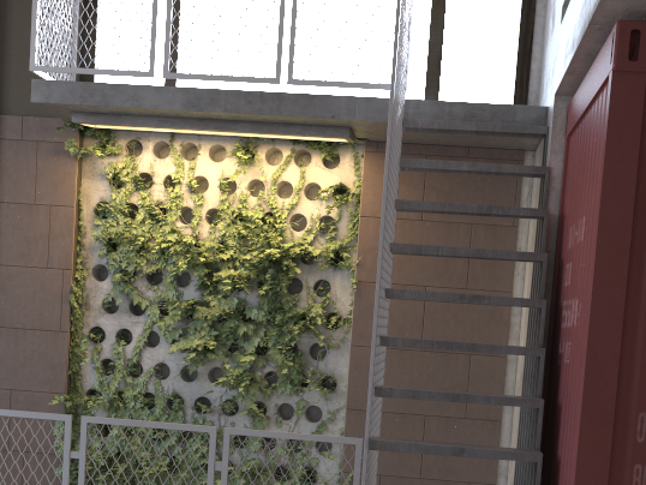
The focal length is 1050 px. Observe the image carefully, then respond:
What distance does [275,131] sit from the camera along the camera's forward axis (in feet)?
25.9

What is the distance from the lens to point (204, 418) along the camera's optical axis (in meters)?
8.51

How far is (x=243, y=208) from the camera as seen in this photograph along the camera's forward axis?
860cm

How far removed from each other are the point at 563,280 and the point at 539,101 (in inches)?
86.2

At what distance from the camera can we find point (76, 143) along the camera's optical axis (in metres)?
8.58

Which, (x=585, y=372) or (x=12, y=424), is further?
(x=12, y=424)

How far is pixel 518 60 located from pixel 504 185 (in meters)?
1.00

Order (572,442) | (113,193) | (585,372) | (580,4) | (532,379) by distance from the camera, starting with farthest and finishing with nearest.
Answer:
(113,193)
(532,379)
(580,4)
(572,442)
(585,372)

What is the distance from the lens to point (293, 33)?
7.64m

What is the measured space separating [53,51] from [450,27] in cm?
304

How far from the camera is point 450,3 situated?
28.1 ft

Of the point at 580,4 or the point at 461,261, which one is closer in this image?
the point at 580,4

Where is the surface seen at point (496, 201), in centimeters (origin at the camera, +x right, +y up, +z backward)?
(133, 31, -821)

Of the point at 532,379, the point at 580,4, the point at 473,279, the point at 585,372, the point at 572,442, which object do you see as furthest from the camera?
the point at 473,279

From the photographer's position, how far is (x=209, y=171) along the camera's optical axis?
8669 millimetres

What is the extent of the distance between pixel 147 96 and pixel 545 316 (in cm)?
320

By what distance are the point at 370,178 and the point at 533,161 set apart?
49.4 inches

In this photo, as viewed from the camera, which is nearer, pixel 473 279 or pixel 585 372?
pixel 585 372

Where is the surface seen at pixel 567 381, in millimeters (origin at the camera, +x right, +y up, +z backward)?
(1372, -772, -5843)

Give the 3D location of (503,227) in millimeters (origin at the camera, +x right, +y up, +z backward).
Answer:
(1389, 109, -8187)

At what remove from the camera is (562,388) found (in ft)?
19.8

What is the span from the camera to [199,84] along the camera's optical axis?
28.7 feet

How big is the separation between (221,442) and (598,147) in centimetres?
416
